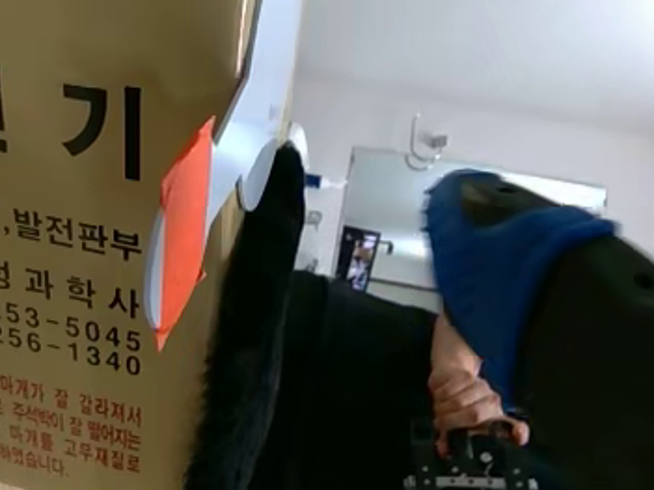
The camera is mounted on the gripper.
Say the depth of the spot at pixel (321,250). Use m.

about 2.663 meters

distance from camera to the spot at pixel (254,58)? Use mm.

about 131 millimeters

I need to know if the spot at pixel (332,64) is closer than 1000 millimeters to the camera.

no

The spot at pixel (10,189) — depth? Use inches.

about 5.8 inches

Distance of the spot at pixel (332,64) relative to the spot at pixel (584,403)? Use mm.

about 2430 millimeters

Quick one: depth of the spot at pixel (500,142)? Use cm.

about 259.5 centimeters

